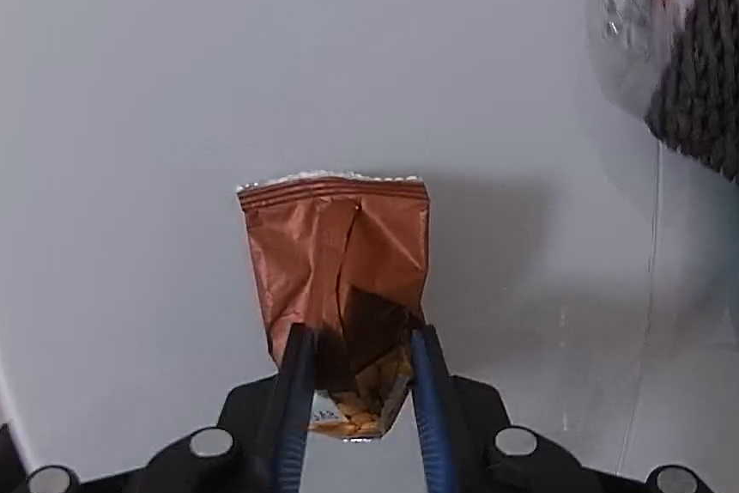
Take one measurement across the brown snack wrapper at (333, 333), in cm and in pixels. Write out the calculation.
Physical size ≈ 6.1 cm
Edges: (333, 174), (333, 435)
Size in the image = 435 - 174 = 261 px
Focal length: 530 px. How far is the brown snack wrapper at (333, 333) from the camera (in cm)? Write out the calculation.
Depth = focal length * physical size / size in the image = 530 * 6.1 / 261 = 12.4 cm
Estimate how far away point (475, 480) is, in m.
0.070
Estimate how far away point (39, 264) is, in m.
0.124
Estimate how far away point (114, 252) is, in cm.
12.9
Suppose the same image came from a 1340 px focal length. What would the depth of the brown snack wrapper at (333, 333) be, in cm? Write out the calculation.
Depth = focal length * physical size / size in the image = 1340 * 6.1 / 261 = 31.3 cm
